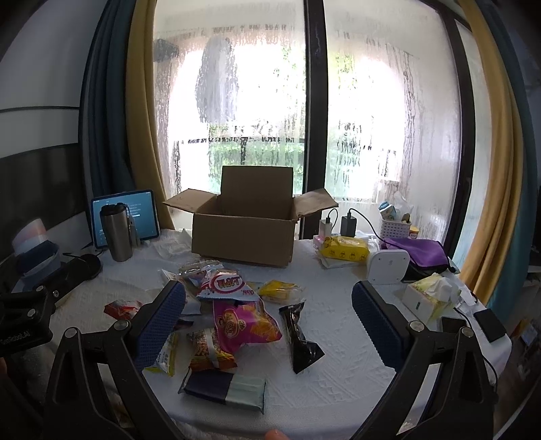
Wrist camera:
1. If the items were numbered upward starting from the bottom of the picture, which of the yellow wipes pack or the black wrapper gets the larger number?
The yellow wipes pack
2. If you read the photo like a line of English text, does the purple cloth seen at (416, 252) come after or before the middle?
After
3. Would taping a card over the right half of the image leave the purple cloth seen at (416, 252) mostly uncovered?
No
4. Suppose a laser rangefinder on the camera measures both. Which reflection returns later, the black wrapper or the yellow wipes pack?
The yellow wipes pack
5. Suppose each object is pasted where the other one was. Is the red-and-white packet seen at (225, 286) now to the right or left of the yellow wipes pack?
Right
